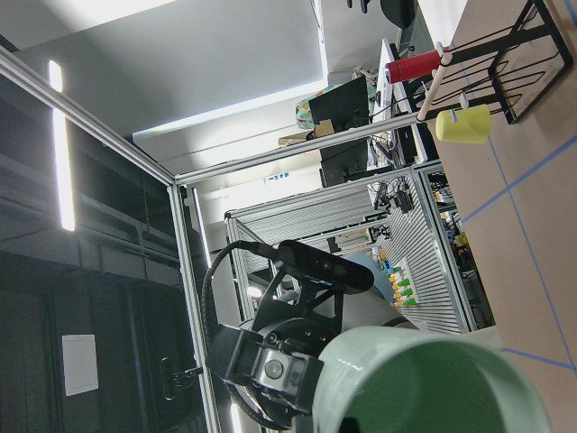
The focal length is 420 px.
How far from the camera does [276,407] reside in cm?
25.7

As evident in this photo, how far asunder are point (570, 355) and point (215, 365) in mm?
917

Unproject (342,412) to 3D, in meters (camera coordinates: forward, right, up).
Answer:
(0.146, 0.019, -0.069)

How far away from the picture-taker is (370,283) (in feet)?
1.11

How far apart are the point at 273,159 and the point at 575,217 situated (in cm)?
94.6

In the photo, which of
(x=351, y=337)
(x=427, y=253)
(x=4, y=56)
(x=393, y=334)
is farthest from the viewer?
(x=427, y=253)

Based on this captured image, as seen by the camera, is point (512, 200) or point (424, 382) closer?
point (424, 382)

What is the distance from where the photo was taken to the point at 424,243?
2115 millimetres

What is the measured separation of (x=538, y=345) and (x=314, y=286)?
916 mm

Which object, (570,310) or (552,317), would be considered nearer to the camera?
(570,310)

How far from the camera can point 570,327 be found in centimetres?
83.6

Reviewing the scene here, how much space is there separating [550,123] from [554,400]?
0.69 m

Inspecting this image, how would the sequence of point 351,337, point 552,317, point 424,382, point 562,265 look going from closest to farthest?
point 351,337 < point 424,382 < point 562,265 < point 552,317

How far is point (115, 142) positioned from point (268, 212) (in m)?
1.18

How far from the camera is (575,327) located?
2.670 feet

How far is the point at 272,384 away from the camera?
0.20m

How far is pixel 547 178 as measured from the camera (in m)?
0.78

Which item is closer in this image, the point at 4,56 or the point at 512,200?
the point at 4,56

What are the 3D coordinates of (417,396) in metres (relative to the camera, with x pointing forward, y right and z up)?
(0.224, 0.070, -0.098)

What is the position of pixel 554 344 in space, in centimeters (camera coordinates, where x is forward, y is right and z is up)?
(92.6, 59.3, -28.9)

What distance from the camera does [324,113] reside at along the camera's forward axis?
2.22m

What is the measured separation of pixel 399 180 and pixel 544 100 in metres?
1.52

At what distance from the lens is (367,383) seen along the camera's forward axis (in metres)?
0.23
